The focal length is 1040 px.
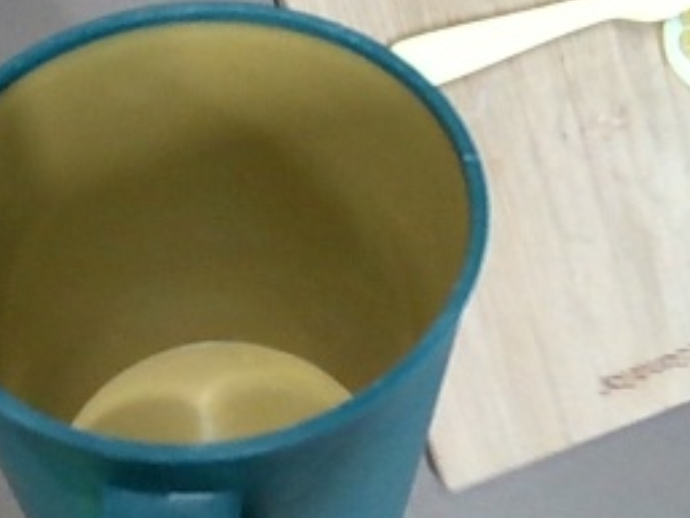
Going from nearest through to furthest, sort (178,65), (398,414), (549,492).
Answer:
(398,414) → (178,65) → (549,492)

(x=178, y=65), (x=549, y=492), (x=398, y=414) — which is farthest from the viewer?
(x=549, y=492)

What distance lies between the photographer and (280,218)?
0.700ft

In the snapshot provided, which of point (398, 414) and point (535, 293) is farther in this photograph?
point (535, 293)

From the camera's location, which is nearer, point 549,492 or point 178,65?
point 178,65

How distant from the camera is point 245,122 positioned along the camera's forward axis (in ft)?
0.650

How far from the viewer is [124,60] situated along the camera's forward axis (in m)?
0.183

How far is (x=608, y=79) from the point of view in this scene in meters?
0.479

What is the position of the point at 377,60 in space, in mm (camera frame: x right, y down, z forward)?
(5, -34, 178)

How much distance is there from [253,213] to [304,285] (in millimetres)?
22

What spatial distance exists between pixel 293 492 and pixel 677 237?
39.8cm

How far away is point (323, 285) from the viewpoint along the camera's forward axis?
0.223 m

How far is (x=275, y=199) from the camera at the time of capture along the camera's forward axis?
0.210 m

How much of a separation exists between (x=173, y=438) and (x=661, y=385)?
346 mm

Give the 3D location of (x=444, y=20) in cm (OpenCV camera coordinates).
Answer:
(4.2, -10.3, 45.7)

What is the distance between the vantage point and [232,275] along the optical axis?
0.228 m

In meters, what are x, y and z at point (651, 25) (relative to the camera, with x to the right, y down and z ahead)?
(0.134, -0.103, 0.477)

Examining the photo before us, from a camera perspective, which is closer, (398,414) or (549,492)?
(398,414)

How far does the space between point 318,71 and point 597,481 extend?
1.304ft

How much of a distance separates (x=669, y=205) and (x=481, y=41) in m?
0.122

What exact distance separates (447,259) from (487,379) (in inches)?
13.15

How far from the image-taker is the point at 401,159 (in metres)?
0.183

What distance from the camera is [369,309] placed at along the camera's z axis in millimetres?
217
